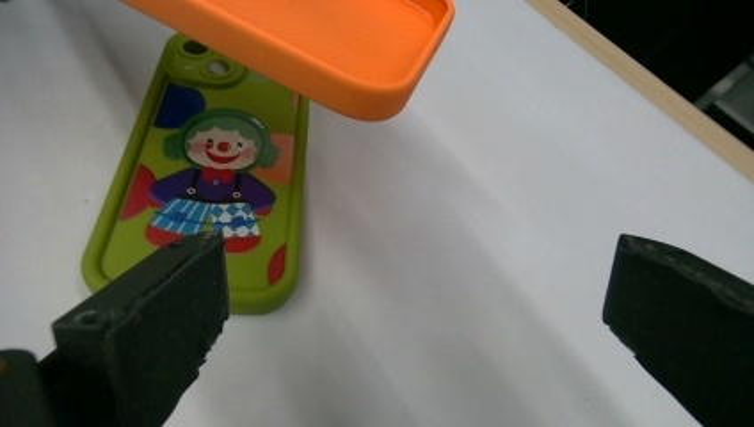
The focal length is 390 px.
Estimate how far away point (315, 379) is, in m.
0.143
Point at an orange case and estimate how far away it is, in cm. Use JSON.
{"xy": [344, 48], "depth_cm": 11.9}
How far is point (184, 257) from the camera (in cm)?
6.9
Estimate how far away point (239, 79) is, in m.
0.197
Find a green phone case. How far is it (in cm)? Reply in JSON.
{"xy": [210, 173], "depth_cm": 16.6}
